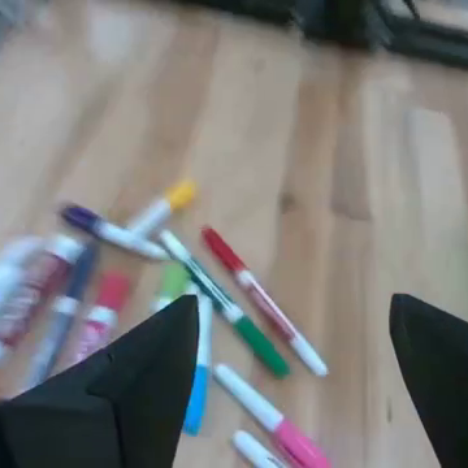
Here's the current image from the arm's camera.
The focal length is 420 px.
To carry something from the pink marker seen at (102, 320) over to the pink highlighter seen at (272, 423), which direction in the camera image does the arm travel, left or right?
right

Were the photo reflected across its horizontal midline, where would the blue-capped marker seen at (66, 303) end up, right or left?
left

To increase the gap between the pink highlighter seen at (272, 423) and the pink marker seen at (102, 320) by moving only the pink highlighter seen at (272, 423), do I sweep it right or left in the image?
right

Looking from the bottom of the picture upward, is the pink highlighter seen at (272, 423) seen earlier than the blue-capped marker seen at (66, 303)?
yes

